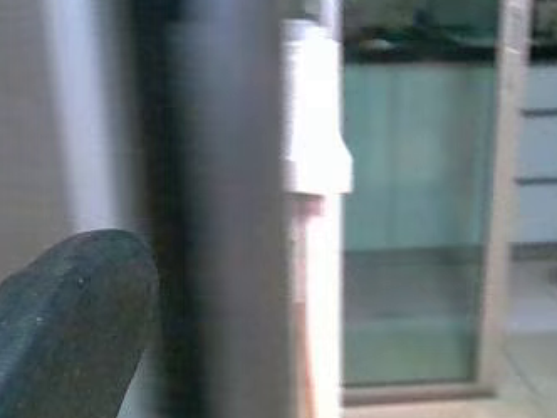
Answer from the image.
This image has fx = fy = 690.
Question: Which one is less deep in the scene, the spot at pixel (229,385) or the spot at pixel (223,4)?
Answer: The spot at pixel (223,4), by the look of it.

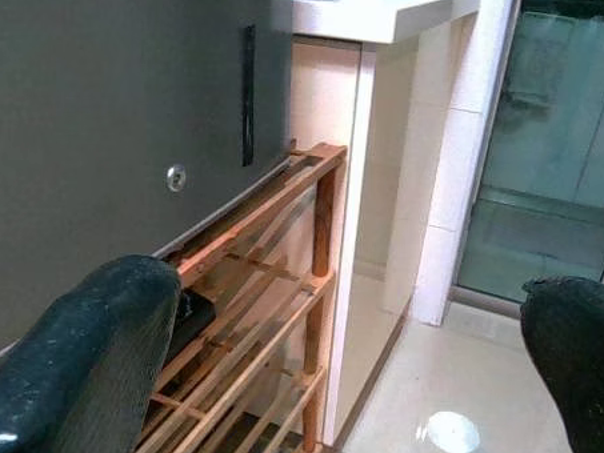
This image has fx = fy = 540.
Question: Which one is less deep in the scene, the spot at pixel (135,101) or the spot at pixel (294,389)?
Answer: The spot at pixel (135,101), by the look of it.

